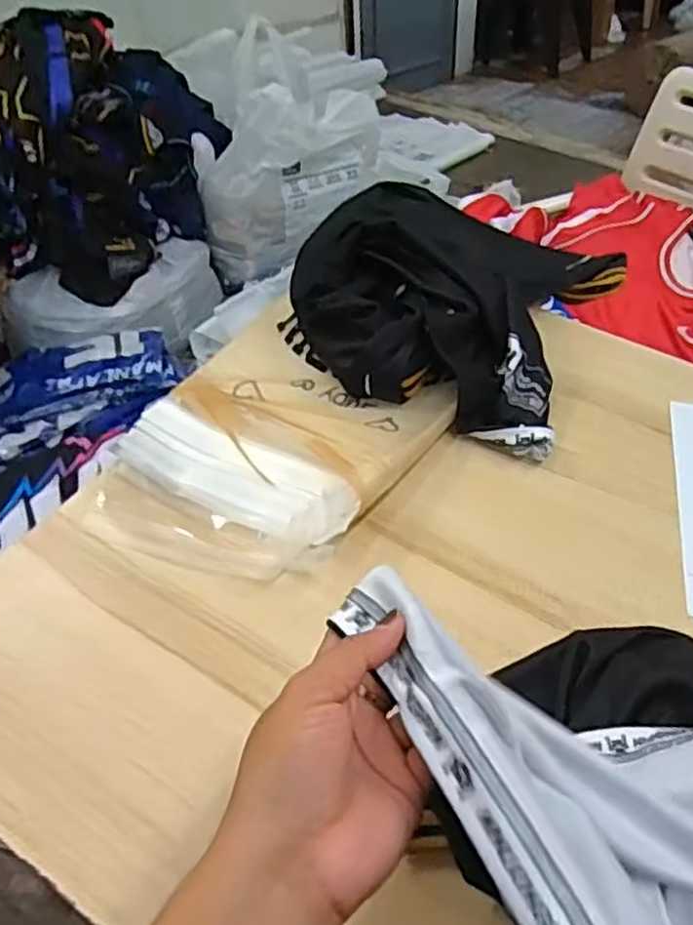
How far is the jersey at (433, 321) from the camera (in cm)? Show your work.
Edges: (289, 288), (551, 375)
True span ≈ 25.4 cm
Span in pixels = sqrt((551 - 289)^2 + (375 - 288)^2) = 276 px
Focal length ≈ 730 px
Depth = focal length * true span / span in pixels = 730 * 25.4 / 276 = 67.2 cm
